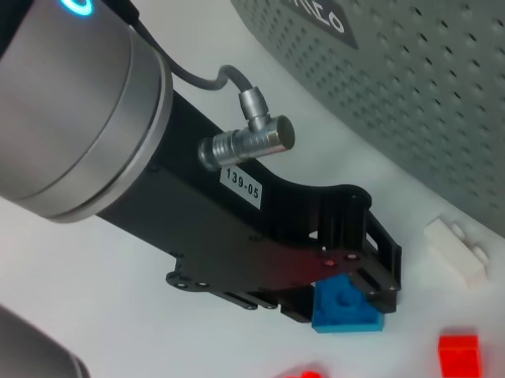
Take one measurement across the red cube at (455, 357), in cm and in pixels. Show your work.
Physical size ≈ 1.6 cm
Endpoints: (439, 357), (480, 357)
Apparent size = 480 - 439 = 41 px
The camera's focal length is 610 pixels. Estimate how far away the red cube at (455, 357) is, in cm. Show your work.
Depth = focal length * physical size / apparent size = 610 * 1.6 / 41 = 23.8 cm
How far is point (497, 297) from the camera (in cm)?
27.1
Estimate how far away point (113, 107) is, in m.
0.149
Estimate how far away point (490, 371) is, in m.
0.259
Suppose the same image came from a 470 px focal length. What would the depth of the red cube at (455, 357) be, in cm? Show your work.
Depth = focal length * physical size / apparent size = 470 * 1.6 / 41 = 18.3 cm
